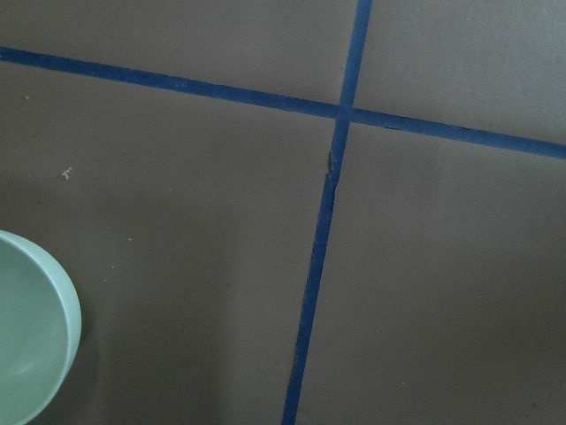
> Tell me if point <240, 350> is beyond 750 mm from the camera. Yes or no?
no
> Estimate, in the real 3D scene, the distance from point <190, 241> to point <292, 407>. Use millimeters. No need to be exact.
148 mm
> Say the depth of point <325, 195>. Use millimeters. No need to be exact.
299 mm
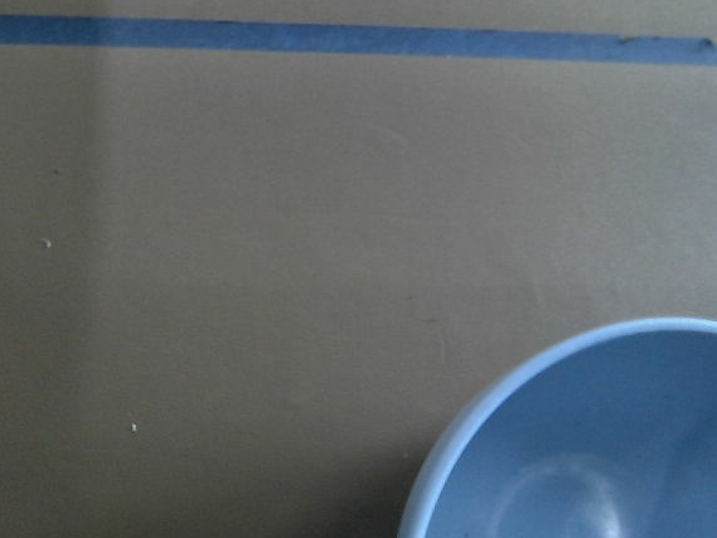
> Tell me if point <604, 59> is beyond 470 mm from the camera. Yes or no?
no
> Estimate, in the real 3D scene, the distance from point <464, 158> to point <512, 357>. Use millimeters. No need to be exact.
66 mm
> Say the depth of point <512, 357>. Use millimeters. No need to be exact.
186 mm
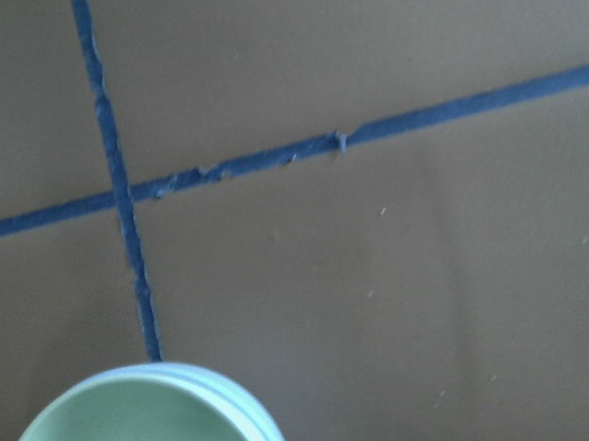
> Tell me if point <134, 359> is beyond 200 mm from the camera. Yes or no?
yes
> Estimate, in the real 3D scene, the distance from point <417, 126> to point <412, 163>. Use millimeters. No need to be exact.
19 mm
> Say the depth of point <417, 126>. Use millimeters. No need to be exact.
247 mm
